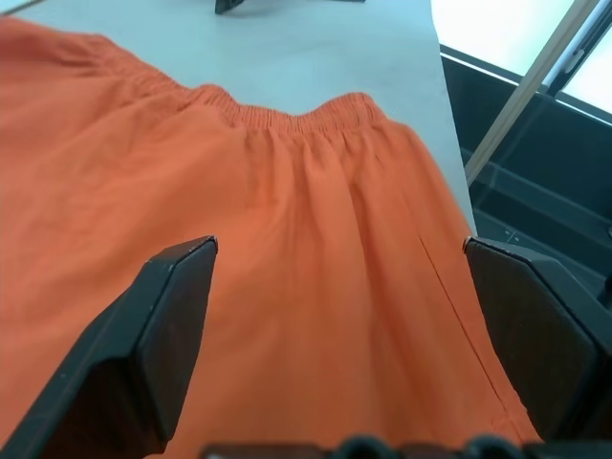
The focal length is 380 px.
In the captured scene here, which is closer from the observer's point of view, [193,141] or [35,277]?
[35,277]

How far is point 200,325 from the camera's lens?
91 mm

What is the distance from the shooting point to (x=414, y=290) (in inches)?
7.00

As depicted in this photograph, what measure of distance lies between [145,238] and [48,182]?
56mm

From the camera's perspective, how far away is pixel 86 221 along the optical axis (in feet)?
0.55

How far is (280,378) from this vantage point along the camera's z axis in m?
0.14

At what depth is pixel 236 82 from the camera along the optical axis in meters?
0.30

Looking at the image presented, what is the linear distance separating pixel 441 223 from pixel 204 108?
0.16 meters

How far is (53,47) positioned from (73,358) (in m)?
0.24

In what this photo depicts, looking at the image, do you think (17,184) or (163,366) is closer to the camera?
(163,366)

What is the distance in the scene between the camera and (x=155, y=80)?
250 mm

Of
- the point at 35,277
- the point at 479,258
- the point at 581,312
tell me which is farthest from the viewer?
the point at 35,277

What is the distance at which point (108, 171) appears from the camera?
7.36 inches

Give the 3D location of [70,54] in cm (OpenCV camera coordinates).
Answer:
(-14.6, -11.0, 23.3)

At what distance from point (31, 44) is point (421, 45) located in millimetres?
381

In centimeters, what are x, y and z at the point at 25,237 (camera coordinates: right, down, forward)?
(-11.8, 0.3, 15.8)

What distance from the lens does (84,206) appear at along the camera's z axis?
172 millimetres

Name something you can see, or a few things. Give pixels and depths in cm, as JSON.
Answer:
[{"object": "waistband", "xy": [286, 120], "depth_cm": 25.6}]
